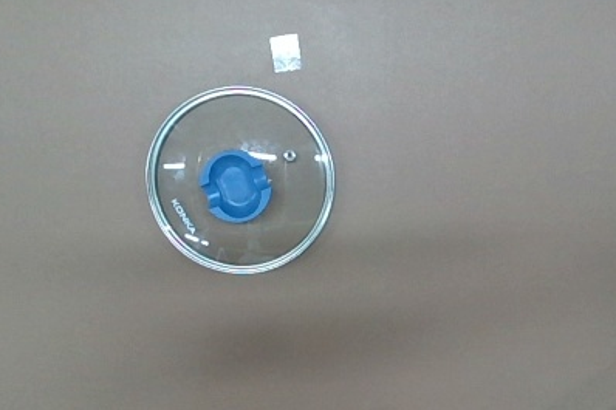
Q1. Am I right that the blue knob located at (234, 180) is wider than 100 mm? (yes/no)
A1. No

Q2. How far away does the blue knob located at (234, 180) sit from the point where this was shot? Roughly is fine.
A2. 502 mm

